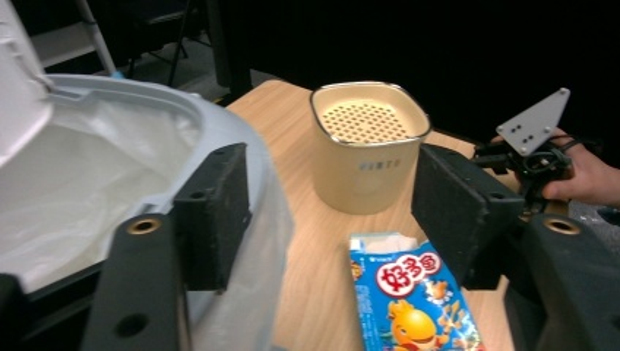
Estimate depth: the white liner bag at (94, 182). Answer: 9.6 inches.
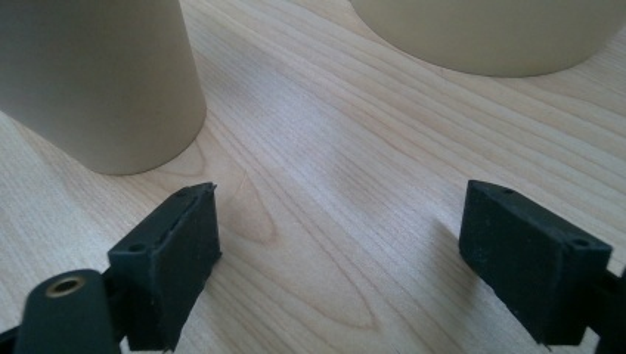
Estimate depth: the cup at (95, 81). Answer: 3.1 inches.
